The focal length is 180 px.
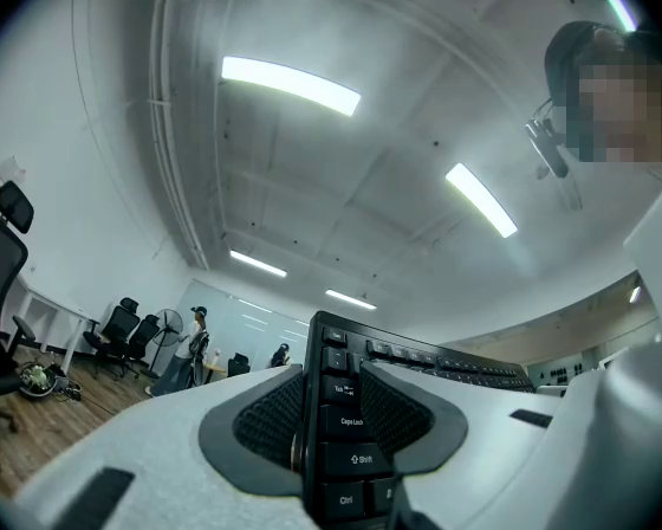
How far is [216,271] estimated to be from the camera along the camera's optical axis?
13.144 ft

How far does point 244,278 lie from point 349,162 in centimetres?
356.0

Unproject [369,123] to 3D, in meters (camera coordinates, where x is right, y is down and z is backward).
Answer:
(0.473, -1.719, -1.851)

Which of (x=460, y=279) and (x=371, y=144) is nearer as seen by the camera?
(x=371, y=144)

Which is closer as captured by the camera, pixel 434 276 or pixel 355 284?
pixel 434 276

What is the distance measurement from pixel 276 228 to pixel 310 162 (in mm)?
1727

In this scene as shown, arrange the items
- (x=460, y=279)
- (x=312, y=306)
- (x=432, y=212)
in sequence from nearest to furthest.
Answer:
1. (x=432, y=212)
2. (x=460, y=279)
3. (x=312, y=306)

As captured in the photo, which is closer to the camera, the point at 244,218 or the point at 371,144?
the point at 371,144

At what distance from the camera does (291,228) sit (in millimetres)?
3679

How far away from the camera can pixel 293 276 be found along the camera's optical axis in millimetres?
4804

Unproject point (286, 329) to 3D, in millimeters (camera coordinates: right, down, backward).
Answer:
(-1051, 1532, -4010)

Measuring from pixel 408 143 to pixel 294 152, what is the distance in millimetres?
1555

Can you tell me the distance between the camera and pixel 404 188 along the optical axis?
248.7 cm

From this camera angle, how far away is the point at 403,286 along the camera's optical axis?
4502 millimetres

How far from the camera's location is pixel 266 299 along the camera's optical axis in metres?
4.188

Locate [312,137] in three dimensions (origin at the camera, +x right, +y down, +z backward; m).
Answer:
(-0.236, -1.728, -2.148)

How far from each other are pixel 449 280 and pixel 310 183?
11.557ft

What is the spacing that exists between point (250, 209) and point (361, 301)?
119.75 inches

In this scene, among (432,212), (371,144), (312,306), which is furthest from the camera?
(312,306)

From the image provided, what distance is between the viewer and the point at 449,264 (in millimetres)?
3446

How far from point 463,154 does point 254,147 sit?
2.923 metres

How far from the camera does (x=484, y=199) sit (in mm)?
1386

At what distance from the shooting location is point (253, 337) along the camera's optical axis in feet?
11.805
